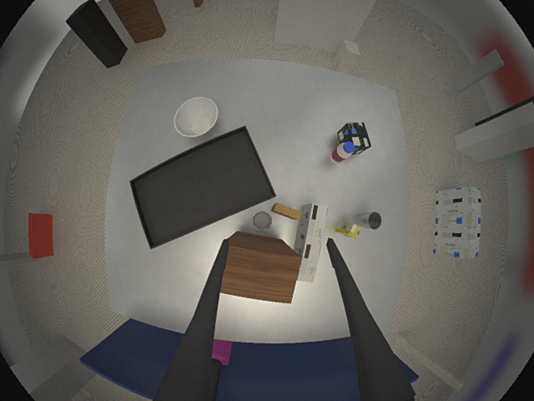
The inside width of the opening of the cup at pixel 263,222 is 5 centimetres.
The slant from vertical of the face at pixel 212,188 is 90 degrees.
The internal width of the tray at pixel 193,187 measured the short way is 21 centimetres.
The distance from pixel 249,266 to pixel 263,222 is 24 centimetres.
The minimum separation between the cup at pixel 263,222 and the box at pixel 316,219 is 8 centimetres.
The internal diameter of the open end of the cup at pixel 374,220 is 5 centimetres.
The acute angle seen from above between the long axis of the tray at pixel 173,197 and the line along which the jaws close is 23 degrees.
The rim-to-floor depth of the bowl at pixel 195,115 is 6 centimetres.
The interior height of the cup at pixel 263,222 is 4 centimetres.
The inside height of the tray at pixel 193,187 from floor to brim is 2 centimetres.
